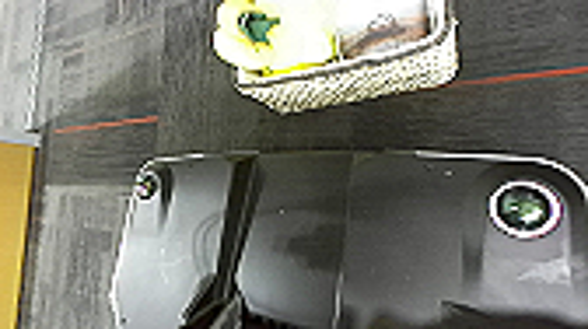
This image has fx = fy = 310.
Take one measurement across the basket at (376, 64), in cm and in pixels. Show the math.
True size ≈ 36.2 cm
Endpoints: (269, 104), (453, 36)
Size in pixels = sqrt((453 - 269)^2 + (104 - 36)^2) = 196 px
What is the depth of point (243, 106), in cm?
81.3
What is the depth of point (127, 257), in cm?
54.6
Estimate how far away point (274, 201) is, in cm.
46.9
